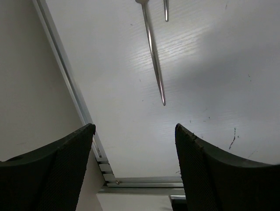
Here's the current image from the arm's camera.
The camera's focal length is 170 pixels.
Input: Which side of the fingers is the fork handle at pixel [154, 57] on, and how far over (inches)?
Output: 1.1 inches to the right, approximately.
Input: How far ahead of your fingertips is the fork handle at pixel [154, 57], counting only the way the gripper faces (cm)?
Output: Around 16.2 centimetres forward.
